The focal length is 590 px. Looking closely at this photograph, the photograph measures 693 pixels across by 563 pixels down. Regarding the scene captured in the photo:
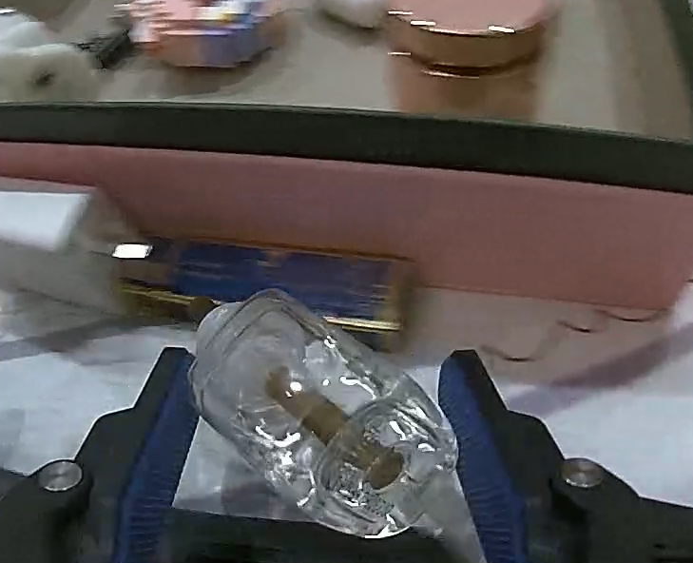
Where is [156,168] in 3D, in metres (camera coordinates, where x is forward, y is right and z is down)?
(0.136, -0.046, -0.027)

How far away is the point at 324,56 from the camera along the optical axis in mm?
205

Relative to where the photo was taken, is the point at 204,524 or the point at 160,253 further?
the point at 160,253

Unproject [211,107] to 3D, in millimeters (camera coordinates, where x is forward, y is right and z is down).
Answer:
(118, -29, -37)

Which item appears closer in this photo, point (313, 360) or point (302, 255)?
point (313, 360)

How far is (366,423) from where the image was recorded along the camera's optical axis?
9.7 cm

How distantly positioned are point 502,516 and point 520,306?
0.255 ft

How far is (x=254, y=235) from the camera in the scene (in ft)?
0.496

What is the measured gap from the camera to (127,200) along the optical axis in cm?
15.0

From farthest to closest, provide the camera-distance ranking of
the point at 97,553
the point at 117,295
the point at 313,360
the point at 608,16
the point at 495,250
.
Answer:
the point at 608,16 > the point at 117,295 > the point at 495,250 > the point at 313,360 > the point at 97,553

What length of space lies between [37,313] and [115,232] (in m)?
0.044

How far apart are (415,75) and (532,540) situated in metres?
0.112

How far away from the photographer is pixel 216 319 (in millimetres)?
117

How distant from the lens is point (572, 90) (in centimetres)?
18.1

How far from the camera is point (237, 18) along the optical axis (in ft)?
0.621

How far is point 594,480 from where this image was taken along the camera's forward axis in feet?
0.252

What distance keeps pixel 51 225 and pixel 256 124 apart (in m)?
0.063

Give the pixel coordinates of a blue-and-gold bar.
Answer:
(271, 280)
